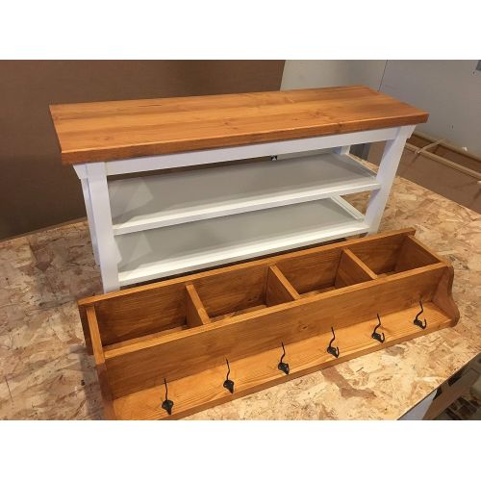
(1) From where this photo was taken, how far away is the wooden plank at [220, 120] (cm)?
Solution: 183.4 cm
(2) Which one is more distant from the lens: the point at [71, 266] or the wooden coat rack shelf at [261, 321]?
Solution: The point at [71, 266]
